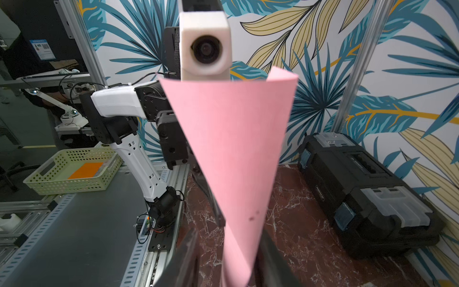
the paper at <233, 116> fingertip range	3.0 inches
